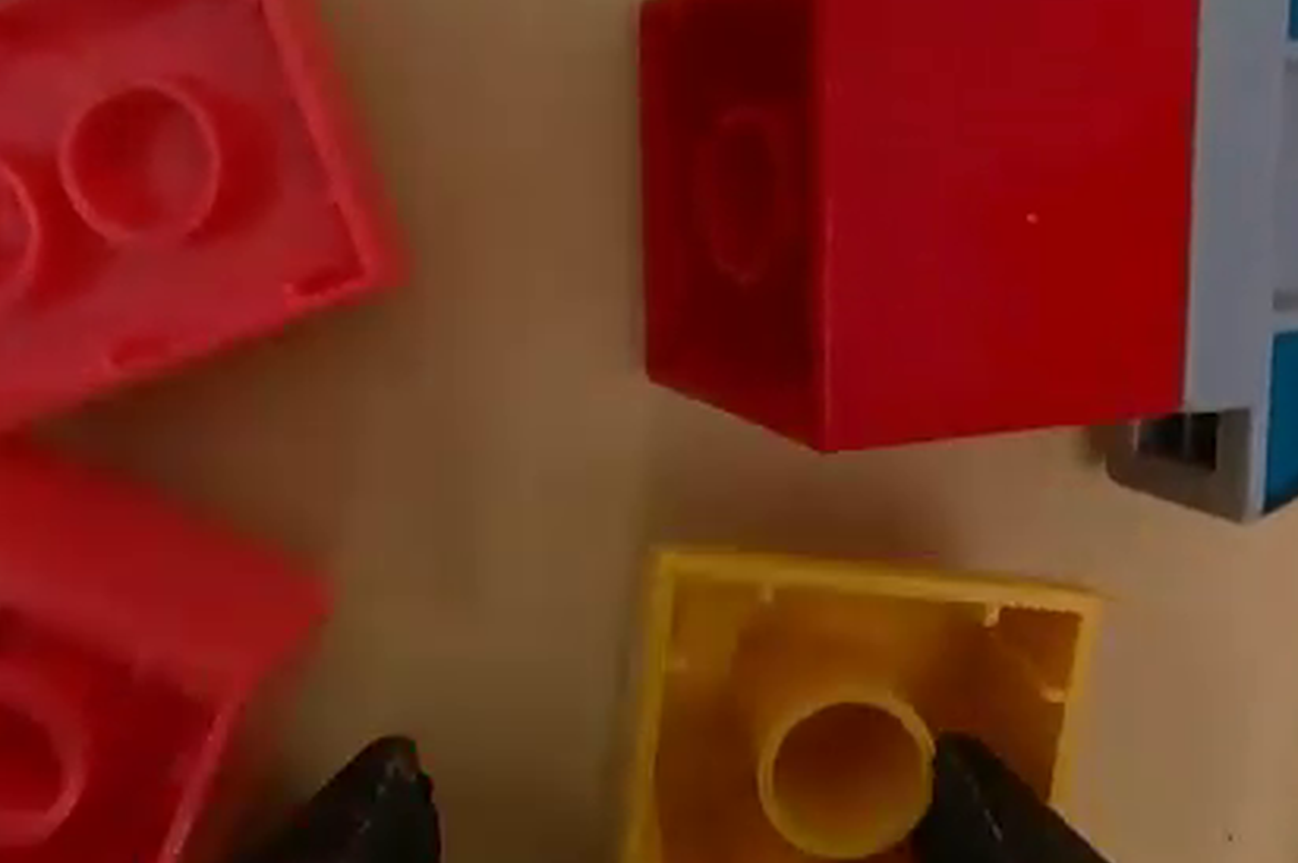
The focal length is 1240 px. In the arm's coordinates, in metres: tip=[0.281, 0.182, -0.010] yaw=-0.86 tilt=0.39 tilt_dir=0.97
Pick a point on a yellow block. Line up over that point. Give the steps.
Yellow block: pixel (691, 650)
Where the gripper would land: (674, 787)
Offset right in the image ≈ 0.001 m
Offset up in the image ≈ 0.011 m
Image right, in the arm's axes = (cos(yaw), sin(yaw)) = (cos(-0.86), sin(-0.86)) = (0.652, -0.758)
Image up, in the arm's axes = (-sin(yaw), cos(yaw)) = (0.758, 0.652)
Move = offset right × image right + offset up × image up = 0.001 × (0.652, -0.758) + 0.011 × (0.758, 0.652) = (0.009, 0.006) m
Goal = tip + move = (0.281, 0.182) + (0.009, 0.006) = (0.290, 0.188) m
Length of the move = √(0.009² + 0.006²) = 0.011 m
Lined up to begin with (within 0.02 m)? 0.011 < 0.02, so yes
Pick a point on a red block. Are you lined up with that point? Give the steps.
Red block: pixel (1016, 190)
Where the gripper would land: (674, 787)
Offset right in the image ≈ 0.024 m
Offset up in the image ≈ 0.046 m
Image right, in the arm's axes = (cos(yaw), sin(yaw)) = (cos(-0.86), sin(-0.86)) = (0.652, -0.758)
Image up, in the arm's axes = (-sin(yaw), cos(yaw)) = (0.758, 0.652)
Move = offset right × image right + offset up × image up = 0.024 × (0.652, -0.758) + 0.046 × (0.758, 0.652) = (0.051, 0.012) m
Goal = tip + move = (0.281, 0.182) + (0.051, 0.012) = (0.332, 0.194) m
Length of the move = √(0.051² + 0.012²) = 0.052 m
Lined up (within 0.02 m)? 0.052 ≥ 0.02, so no
